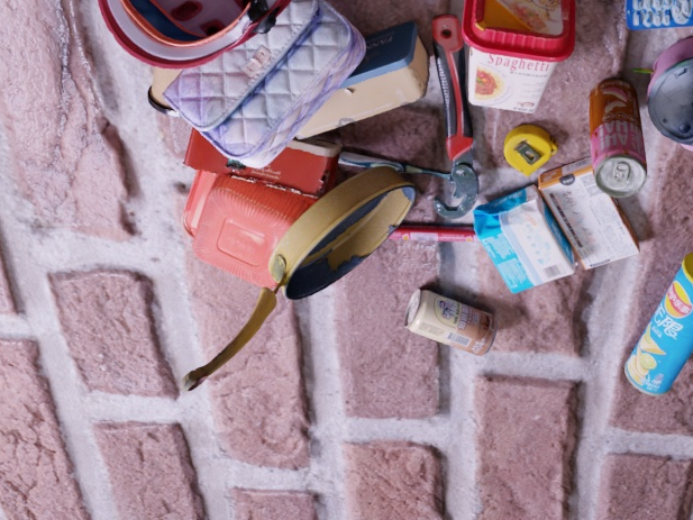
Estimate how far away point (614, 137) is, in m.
1.09
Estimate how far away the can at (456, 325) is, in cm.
137.7
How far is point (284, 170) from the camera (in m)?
1.15
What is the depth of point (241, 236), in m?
1.24
